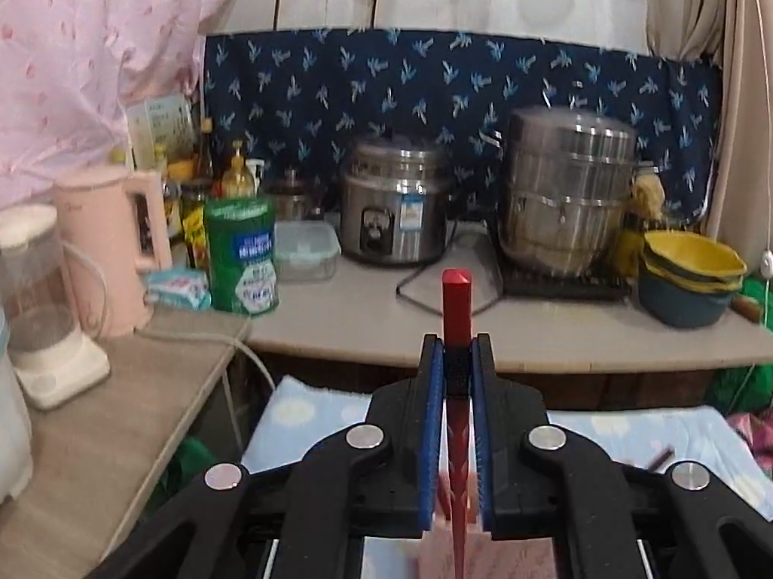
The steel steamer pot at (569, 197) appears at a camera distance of 33.8 in.
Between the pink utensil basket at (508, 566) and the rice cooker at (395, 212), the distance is 28.6 in.
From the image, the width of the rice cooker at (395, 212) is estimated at 8.9 in.
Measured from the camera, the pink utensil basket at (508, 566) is 12.1 in away.
